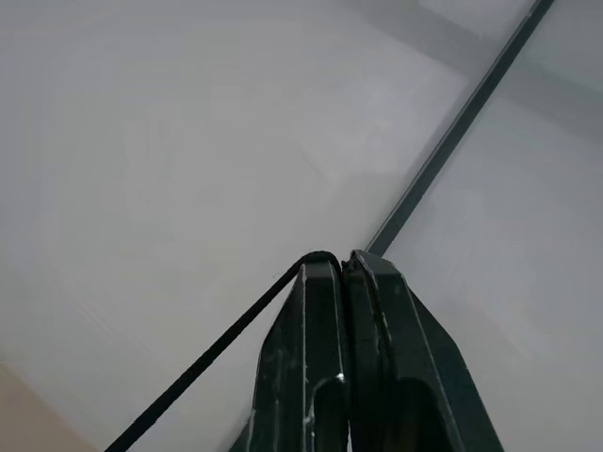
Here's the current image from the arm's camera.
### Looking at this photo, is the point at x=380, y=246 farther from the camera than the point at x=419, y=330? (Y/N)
Y

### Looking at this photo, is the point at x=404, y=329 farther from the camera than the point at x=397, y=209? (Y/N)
N

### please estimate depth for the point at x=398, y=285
Approximately 7.4 cm

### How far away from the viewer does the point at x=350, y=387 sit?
Approximately 6.1 cm

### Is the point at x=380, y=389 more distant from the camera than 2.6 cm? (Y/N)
Y

